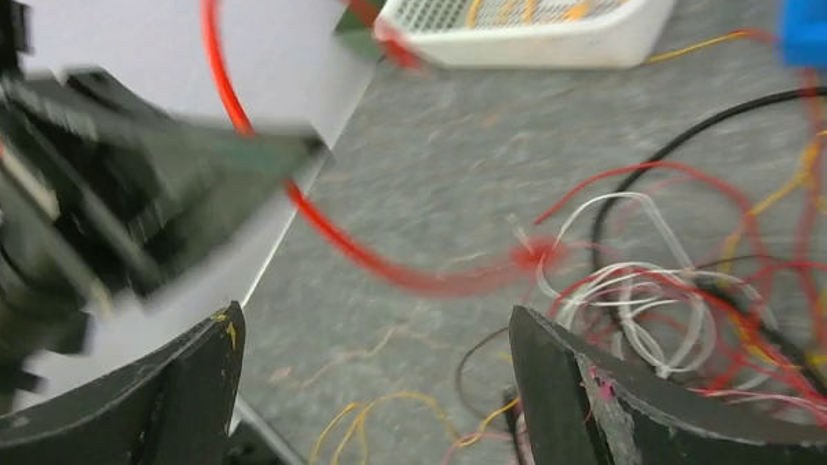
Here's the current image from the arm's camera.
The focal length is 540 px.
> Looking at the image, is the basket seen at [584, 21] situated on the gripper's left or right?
right
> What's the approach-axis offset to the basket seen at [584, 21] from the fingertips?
0.354 metres
